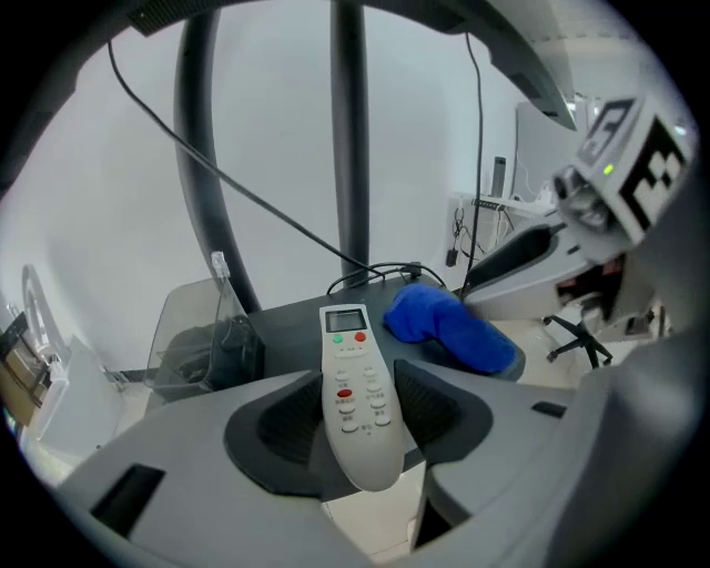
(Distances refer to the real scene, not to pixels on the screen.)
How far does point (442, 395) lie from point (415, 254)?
82.0cm

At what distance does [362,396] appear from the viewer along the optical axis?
0.080 m

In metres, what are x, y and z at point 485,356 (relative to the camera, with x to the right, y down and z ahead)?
(0.122, 0.071, 0.126)

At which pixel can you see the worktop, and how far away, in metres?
[290, 334], 0.204 metres

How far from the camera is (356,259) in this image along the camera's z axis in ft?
0.868

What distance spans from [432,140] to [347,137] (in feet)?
2.154

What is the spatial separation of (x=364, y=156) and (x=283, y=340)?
0.262 meters

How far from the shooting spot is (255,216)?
49.2 centimetres

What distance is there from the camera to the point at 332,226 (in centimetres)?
60.3

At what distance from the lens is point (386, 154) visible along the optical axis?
21.05 inches

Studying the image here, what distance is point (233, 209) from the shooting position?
1.483 ft

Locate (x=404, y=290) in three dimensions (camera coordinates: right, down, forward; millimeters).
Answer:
(61, 10, 201)

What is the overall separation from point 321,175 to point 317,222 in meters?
0.163

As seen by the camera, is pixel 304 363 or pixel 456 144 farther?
pixel 456 144

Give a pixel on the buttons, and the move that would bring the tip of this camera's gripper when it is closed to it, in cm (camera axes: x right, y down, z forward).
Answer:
(344, 394), offset (-1.4, 0.9, -2.9)

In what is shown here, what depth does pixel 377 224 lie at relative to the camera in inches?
26.10

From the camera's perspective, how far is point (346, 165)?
19.1cm

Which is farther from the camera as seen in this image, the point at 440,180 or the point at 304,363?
the point at 440,180

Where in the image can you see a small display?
(345, 321)

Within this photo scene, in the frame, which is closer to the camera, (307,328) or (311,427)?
(311,427)
